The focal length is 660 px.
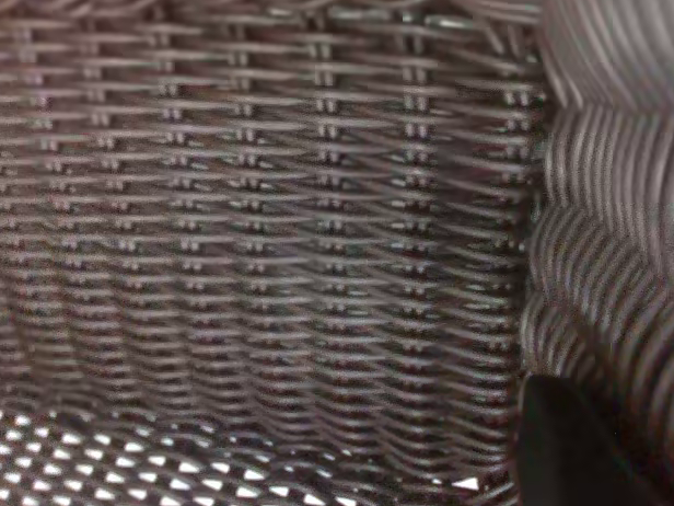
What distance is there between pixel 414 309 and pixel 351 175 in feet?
0.14

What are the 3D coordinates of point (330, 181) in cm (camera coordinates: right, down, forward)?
(-0.2, -1.9, 17.8)

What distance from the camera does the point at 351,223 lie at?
0.595 ft

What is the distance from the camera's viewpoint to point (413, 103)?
0.16 m

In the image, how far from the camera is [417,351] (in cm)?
18.9

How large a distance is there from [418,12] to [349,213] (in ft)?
0.17

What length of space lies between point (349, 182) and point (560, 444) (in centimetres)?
9.5

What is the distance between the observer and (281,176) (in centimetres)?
18.3

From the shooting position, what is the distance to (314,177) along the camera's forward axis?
0.18 m

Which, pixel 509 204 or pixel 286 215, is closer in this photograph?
pixel 509 204

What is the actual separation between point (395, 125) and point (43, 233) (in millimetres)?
122

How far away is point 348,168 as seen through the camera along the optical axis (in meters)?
0.17

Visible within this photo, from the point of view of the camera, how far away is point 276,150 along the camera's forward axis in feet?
0.59

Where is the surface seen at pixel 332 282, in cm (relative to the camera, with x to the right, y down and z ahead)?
(-0.1, 0.8, 19.0)

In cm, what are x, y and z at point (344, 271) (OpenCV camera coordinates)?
(0.2, 0.5, 18.8)

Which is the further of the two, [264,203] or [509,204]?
[264,203]

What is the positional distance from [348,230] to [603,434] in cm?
9.4

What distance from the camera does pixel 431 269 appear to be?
0.587ft

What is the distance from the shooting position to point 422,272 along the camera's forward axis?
0.18m
